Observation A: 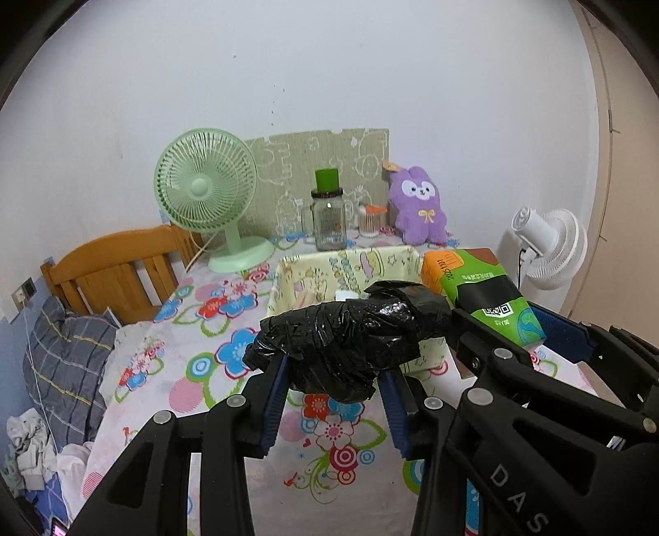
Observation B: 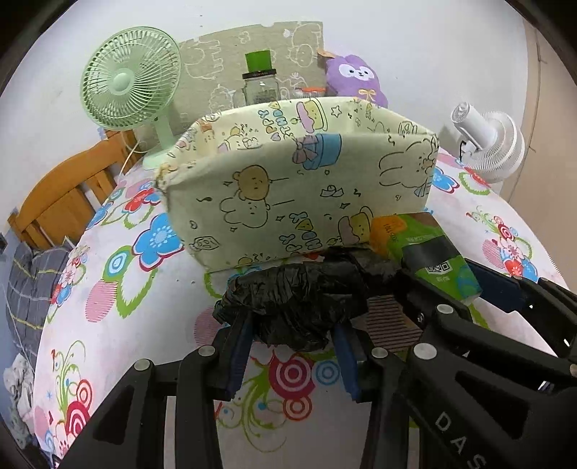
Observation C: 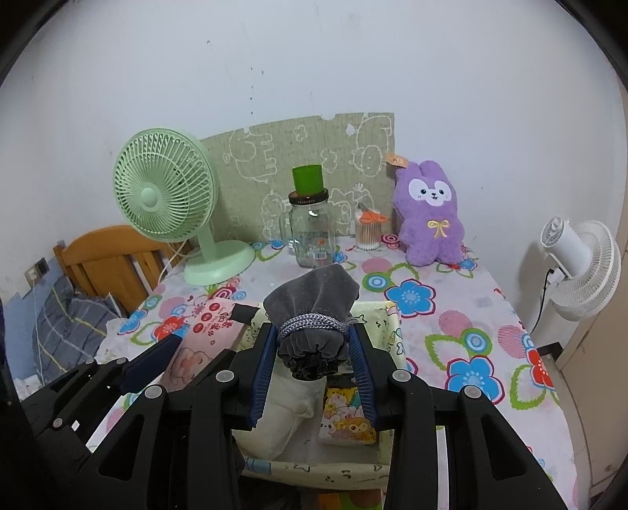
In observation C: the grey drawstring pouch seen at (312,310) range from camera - 11.5 cm
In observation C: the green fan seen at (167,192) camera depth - 32.1 cm
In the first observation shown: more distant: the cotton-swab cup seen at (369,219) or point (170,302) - the cotton-swab cup seen at (369,219)
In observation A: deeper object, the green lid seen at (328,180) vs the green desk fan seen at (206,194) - the green lid
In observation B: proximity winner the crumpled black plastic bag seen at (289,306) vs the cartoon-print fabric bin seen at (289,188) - the crumpled black plastic bag
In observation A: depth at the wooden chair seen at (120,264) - 64.1 cm
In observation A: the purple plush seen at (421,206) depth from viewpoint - 56.0 cm
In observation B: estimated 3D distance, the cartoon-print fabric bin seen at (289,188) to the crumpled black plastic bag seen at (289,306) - 6.9 cm
